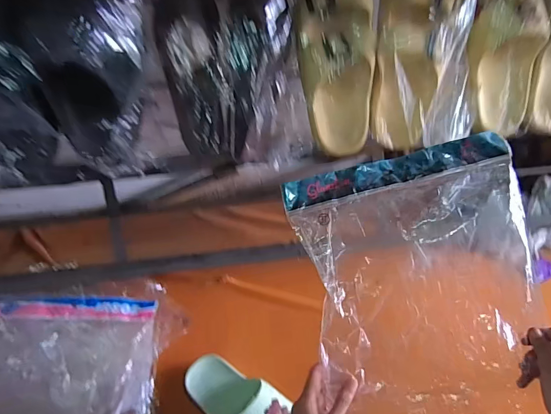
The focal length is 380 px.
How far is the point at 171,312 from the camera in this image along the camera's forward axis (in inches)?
29.80

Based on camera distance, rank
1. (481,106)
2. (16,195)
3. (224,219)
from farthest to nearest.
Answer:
(16,195)
(224,219)
(481,106)

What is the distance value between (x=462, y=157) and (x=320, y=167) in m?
0.577

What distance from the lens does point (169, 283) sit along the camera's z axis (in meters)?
0.799

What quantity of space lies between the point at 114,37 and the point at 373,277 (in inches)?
15.61

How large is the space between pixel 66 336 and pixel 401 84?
2.245 feet

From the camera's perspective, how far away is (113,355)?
0.699 meters

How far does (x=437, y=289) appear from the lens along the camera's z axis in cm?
42.6

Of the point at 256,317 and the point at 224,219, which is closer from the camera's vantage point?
the point at 256,317

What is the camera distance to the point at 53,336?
2.323ft

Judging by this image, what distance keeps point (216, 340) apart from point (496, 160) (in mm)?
570

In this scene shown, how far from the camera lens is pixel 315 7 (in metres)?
0.438

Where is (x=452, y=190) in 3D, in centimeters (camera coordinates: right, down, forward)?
(20.7, -1.9, 41.4)

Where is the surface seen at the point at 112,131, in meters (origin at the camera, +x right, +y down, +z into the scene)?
(-0.192, -0.093, 0.487)

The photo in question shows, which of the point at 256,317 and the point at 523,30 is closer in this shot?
the point at 523,30

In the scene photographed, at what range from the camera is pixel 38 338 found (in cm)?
70.5

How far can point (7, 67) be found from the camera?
447 mm

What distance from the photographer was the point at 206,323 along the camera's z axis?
0.750 meters

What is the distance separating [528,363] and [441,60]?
363 millimetres

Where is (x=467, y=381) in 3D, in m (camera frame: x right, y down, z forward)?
(0.215, 0.193, 0.401)

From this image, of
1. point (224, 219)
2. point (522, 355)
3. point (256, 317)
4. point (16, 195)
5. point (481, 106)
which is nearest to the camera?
point (522, 355)

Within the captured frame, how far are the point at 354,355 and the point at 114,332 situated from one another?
476 millimetres

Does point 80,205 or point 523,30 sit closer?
point 523,30
